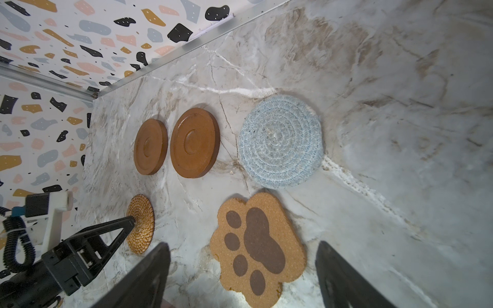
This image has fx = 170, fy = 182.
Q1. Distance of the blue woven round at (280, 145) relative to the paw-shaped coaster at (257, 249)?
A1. Approximately 11.5 cm.

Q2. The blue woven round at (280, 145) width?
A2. Approximately 10.2 cm.

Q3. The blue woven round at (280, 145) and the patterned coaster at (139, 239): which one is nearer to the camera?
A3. The blue woven round is closer.

